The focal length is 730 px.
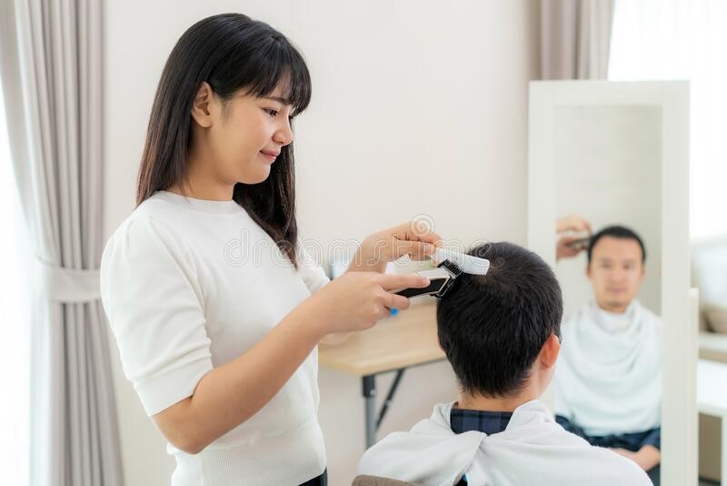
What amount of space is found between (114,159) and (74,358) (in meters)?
0.58

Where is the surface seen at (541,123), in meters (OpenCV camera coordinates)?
(0.57, -0.39, 2.35)

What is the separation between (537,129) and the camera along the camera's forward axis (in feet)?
7.72

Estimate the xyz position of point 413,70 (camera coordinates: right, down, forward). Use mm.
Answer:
(201, -686, 2898)

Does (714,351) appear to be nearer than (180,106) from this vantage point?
No

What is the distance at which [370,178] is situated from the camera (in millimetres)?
2797

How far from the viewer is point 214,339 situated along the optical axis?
1.07m

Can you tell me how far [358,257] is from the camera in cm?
136

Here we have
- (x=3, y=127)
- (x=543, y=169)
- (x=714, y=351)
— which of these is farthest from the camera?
(x=714, y=351)

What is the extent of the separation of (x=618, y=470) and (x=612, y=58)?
8.97 feet

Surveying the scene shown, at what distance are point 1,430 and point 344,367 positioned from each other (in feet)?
3.10

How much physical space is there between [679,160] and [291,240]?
4.99ft

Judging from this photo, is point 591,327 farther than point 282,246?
Yes

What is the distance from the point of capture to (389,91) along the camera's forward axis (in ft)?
9.24

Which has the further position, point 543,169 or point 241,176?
point 543,169

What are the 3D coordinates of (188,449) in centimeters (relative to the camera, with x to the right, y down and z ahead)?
(-24, 28, 98)

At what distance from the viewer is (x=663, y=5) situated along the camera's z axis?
340cm

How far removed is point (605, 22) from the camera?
321cm

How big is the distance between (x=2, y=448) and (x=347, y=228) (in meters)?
1.35

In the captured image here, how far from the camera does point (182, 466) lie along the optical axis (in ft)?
3.68

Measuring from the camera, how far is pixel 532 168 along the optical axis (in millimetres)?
2361

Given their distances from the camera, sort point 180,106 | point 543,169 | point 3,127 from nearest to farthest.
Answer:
point 180,106, point 3,127, point 543,169

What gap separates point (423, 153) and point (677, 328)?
1188 mm
